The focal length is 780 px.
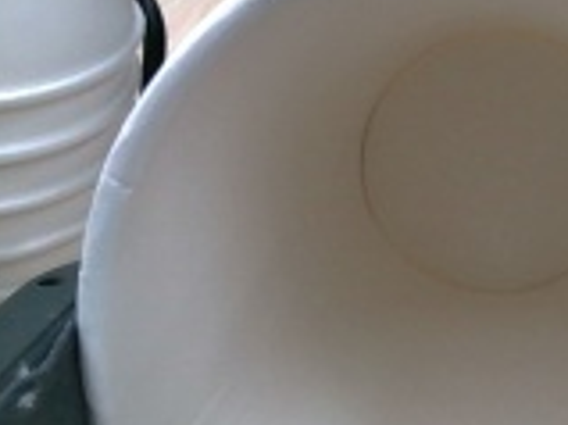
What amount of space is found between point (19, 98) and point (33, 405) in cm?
11.6

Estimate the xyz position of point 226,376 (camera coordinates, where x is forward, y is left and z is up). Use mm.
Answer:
(92, 6, -19)

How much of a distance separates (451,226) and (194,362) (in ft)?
0.20

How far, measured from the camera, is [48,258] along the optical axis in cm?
20.5

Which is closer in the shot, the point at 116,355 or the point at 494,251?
the point at 116,355

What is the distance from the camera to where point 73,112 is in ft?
0.61

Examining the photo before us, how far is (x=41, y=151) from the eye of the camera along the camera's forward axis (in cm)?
18.3

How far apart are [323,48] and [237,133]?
0.01 metres

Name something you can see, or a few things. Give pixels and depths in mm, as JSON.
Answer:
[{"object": "cup", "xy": [512, 351], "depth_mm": 118}]

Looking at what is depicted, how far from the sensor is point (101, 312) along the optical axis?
0.07 meters

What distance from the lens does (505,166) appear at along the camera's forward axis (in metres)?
0.13

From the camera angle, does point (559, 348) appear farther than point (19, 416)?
Yes

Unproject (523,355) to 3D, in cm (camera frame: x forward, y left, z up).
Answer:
(11.6, -3.7, -2.2)

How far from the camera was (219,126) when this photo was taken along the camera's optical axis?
79mm

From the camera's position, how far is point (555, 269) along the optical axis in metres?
0.13

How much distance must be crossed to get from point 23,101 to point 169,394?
0.353 ft

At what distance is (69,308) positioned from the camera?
7.8 cm

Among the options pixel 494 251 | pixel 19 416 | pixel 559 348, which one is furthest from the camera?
pixel 494 251
